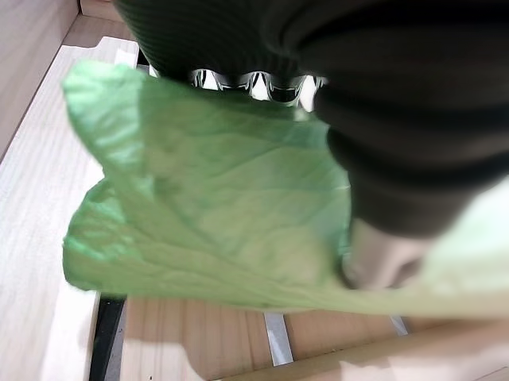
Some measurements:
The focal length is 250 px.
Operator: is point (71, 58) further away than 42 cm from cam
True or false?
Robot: false
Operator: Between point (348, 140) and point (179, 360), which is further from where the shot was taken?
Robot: point (179, 360)
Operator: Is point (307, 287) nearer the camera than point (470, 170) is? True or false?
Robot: false
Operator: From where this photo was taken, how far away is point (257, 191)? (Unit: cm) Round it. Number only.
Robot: 11
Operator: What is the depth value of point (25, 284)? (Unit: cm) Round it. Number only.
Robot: 11
